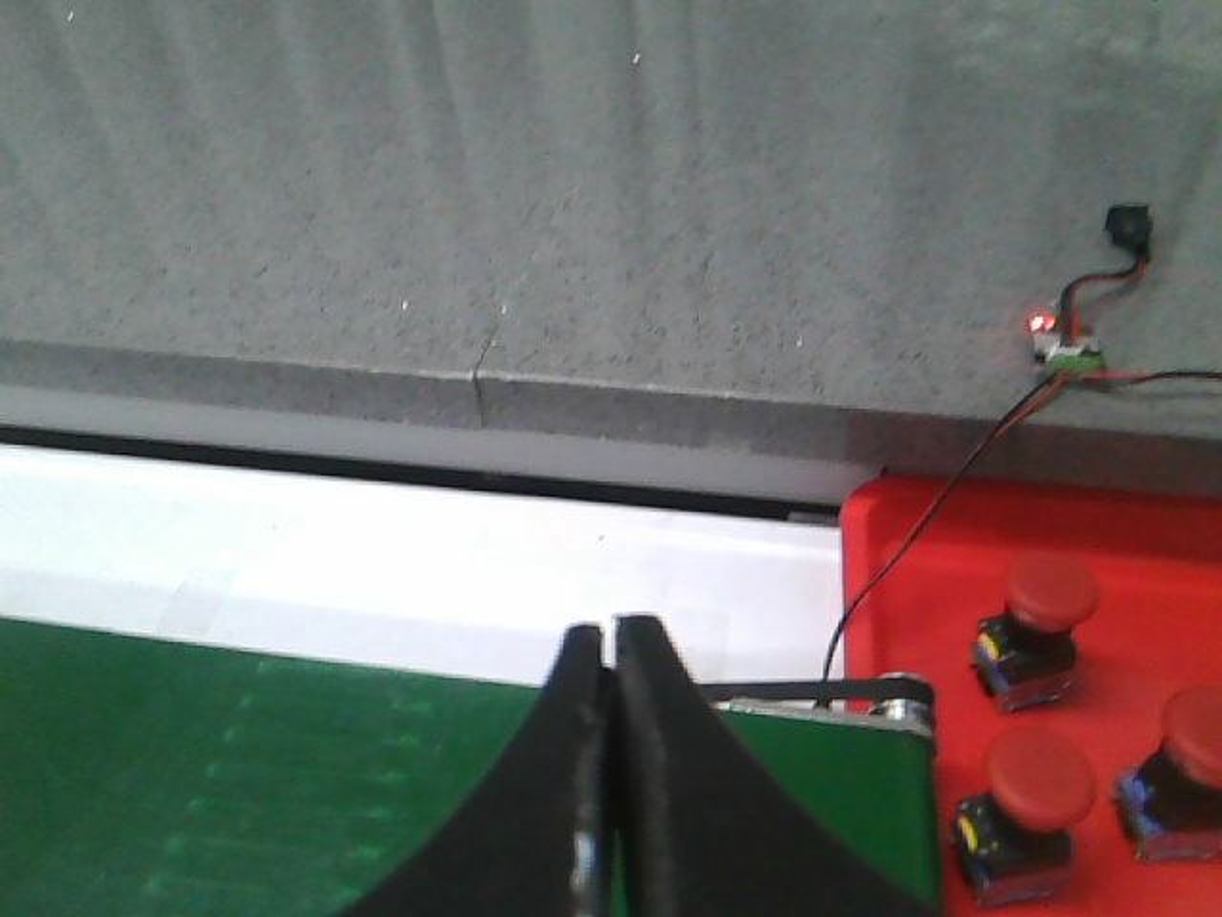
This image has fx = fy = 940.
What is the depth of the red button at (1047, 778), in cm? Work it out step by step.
Actual size ≈ 3.6 cm
Edge pixels: (988, 778), (1093, 778)
Size in the image = 1093 - 988 = 105 px
Distance from the camera = focal length * actual size / size in the image = 940 * 3.6 / 105 = 32.2 cm
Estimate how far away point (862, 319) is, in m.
0.52
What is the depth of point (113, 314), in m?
0.56
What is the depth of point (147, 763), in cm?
37.3
